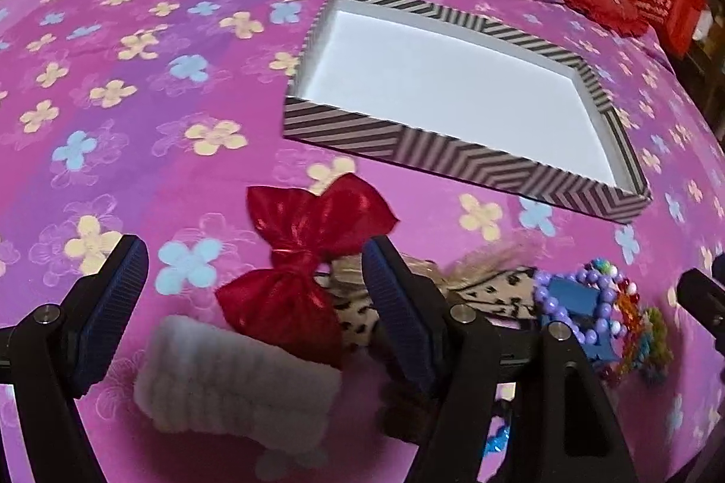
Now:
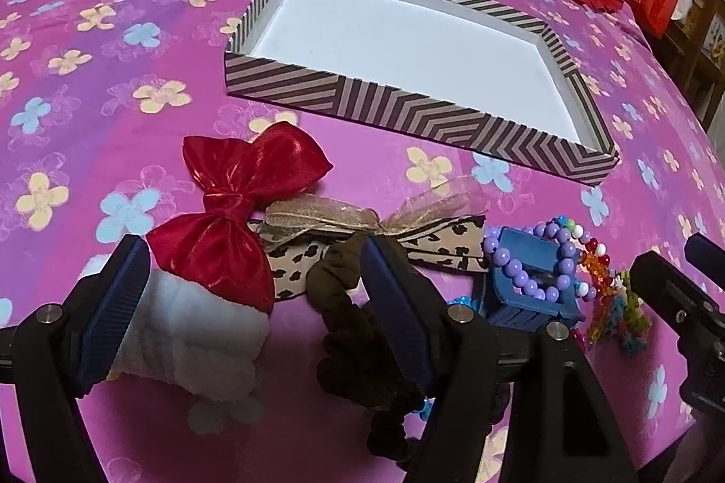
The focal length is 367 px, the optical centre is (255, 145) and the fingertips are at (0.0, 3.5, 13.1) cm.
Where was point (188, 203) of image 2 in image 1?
[252, 255]
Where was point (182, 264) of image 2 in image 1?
[251, 321]
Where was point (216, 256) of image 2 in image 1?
[286, 313]
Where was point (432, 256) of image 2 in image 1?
[489, 306]
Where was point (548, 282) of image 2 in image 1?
[586, 325]
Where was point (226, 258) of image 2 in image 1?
[296, 315]
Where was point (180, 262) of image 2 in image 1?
[250, 319]
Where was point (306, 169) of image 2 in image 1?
[373, 223]
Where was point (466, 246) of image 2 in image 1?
[518, 296]
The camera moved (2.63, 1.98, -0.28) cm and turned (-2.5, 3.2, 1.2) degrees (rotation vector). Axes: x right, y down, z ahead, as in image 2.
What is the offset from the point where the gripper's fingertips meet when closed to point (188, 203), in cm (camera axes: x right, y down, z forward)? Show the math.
Match in image 1: (252, 255)
Lens distortion: small
Corrected for the turn = (252, 255) rotated by (2.5, -3.2, -1.2) degrees = (234, 238)
Shift in x = 234 - 188 = 46 px
Pixels from centre = 234 - 255 = -21 px
Depth = (focal length * move right - pixels from centre * move ahead) / shift = (367 * 2.63 - (-21) * (-0.28)) / 46 = (965.21 - 5.88) / 46 = 959.33 / 46 = 20.9 cm
Right of the camera = (x - centre x) * depth / focal length = (188 - 255) * 20.9 / 367 = -3.8 cm
Down from the camera = (y - centre y) * depth / focal length = (203 - 145) * 20.9 / 367 = 3.3 cm
From the fingertips = (right, down, depth) - fingertips = (-3.8, 3.3, 20.9) - (0.0, 3.5, 13.1) = (-3.8, -0.2, 7.8) cm
If I closed now, would that point be between the fingertips? no
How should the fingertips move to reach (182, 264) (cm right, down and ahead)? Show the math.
Match in image 1: (251, 321)
Lens distortion: too large to triangulate
Estimated depth ~ 16.6 cm
Right of the camera ~ -3.5 cm
Down from the camera ~ 5.7 cm
From the fingertips = (right, down, depth) - fingertips = (-3.5, 5.7, 16.6) - (0.0, 3.5, 13.1) = (-3.5, 2.2, 3.5) cm
If I closed now, would that point be between the fingertips? no
